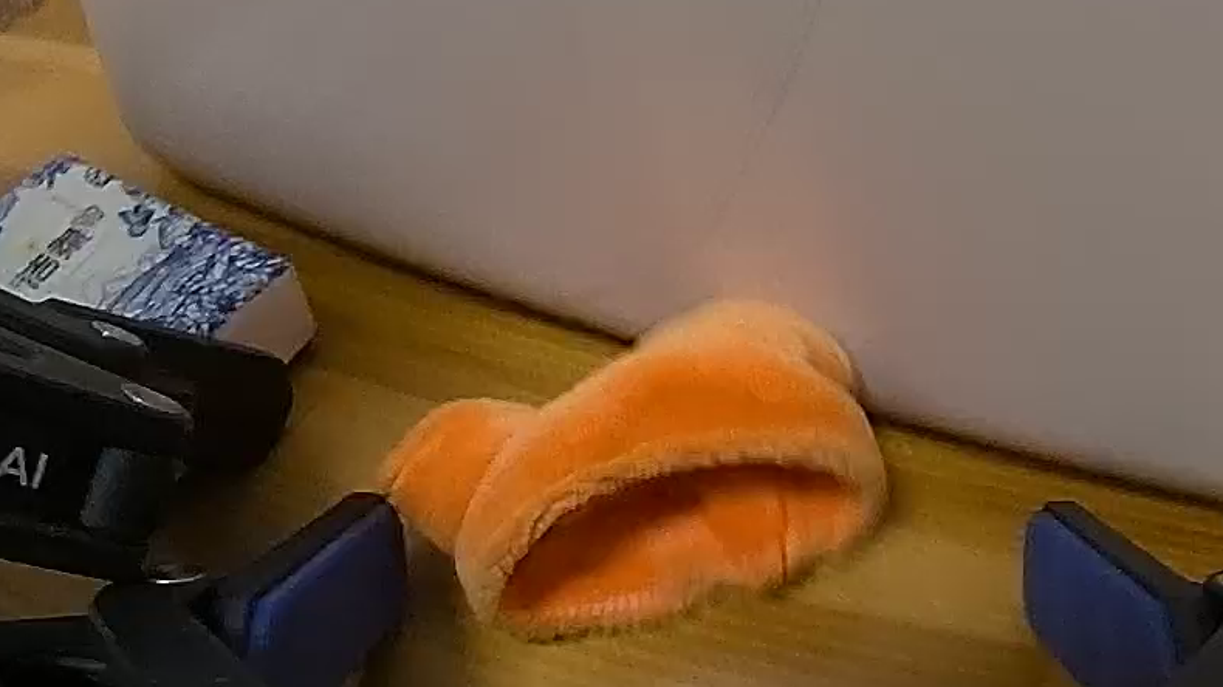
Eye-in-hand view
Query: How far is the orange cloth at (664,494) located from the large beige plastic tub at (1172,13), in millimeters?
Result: 90 millimeters
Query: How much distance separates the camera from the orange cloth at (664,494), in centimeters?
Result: 15.4 centimeters
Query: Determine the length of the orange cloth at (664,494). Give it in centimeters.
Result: 5.6 centimeters
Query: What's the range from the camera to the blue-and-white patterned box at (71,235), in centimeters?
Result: 17.9 centimeters
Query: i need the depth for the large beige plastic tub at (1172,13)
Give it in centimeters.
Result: 11.5 centimeters
